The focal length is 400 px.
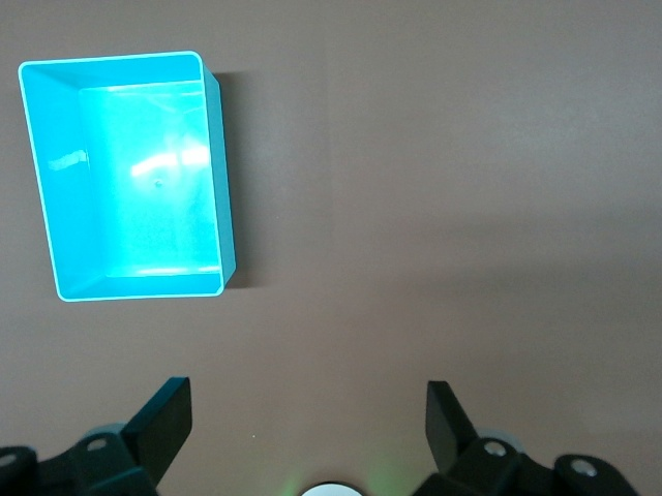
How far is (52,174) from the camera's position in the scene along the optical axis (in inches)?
22.51

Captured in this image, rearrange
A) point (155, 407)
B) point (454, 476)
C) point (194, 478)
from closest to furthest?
point (454, 476) < point (155, 407) < point (194, 478)

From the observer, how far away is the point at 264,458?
0.716 meters

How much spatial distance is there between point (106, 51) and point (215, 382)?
1.833 feet

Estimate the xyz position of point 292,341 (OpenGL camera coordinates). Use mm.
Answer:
(-71, -150, -676)

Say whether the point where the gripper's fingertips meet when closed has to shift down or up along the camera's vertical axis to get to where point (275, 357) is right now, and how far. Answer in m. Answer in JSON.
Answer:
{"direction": "down", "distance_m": 0.116}

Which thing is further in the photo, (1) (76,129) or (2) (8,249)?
(2) (8,249)

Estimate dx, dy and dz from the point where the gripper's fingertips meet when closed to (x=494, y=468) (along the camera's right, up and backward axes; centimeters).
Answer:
(5.0, 0.9, 6.7)

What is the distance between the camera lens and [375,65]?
1.958ft

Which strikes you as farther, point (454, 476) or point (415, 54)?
point (415, 54)

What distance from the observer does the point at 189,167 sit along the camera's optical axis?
631 mm

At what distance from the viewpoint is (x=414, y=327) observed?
2.183 ft

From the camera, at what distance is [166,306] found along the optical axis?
67.2 centimetres

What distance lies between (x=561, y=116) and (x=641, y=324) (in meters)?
0.368

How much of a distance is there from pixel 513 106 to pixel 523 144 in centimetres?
5.8

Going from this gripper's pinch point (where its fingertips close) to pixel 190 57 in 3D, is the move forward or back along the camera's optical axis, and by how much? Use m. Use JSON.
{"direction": "forward", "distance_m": 0.352}

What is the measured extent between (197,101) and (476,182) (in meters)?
0.449

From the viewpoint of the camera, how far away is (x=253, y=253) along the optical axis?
0.652 m

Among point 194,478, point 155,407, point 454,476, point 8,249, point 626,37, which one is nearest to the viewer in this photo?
point 454,476

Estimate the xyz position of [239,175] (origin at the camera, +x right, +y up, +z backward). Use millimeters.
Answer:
(-149, 122, -631)

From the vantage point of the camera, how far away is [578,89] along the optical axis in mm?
594

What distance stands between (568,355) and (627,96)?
416 millimetres

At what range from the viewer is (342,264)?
25.60 inches

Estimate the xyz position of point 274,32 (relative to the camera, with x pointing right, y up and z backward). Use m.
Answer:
(-0.089, 0.328, -0.593)

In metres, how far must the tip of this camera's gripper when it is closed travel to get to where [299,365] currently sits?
0.537

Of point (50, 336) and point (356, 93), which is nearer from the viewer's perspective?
point (356, 93)

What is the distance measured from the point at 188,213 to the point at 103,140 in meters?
0.174
